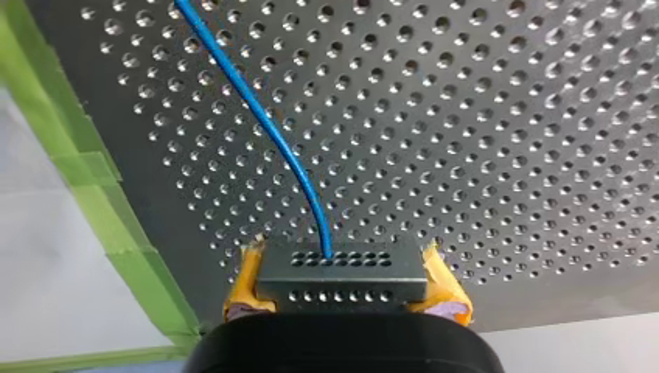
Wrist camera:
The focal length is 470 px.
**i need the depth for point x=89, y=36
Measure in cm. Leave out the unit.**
27.1

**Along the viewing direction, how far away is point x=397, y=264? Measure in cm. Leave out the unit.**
11.7

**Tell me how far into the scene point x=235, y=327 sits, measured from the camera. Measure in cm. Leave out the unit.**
8.3

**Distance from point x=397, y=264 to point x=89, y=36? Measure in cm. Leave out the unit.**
24.5

